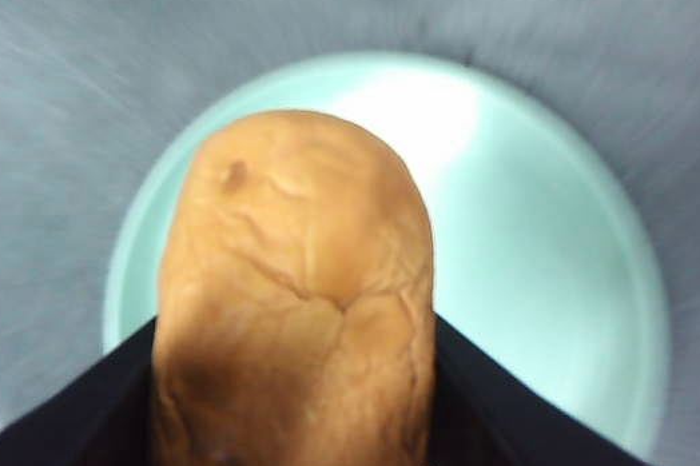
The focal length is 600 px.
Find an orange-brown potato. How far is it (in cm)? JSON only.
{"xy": [293, 362], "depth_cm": 9.2}
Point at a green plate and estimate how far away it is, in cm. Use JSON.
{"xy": [548, 279], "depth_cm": 22.8}
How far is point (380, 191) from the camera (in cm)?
10.5
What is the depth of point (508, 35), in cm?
25.3
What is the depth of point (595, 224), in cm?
22.1
